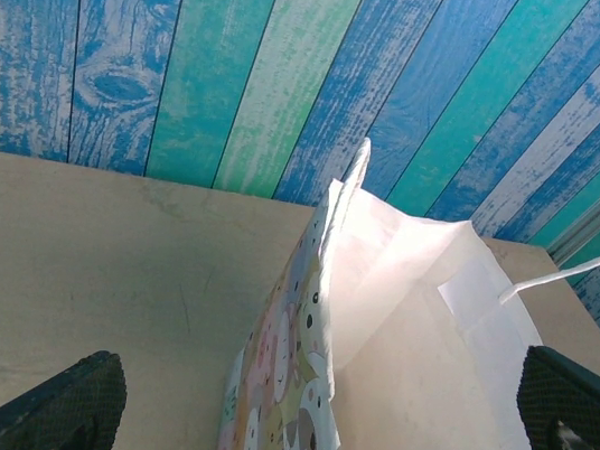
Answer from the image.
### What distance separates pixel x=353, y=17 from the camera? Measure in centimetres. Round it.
51 centimetres.

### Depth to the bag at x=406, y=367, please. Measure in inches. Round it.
14 inches.

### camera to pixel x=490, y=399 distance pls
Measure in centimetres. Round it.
27 centimetres.

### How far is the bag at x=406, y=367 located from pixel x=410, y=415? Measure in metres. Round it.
0.04 metres.

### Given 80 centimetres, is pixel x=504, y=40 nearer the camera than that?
Yes.

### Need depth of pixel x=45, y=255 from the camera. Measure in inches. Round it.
18 inches.

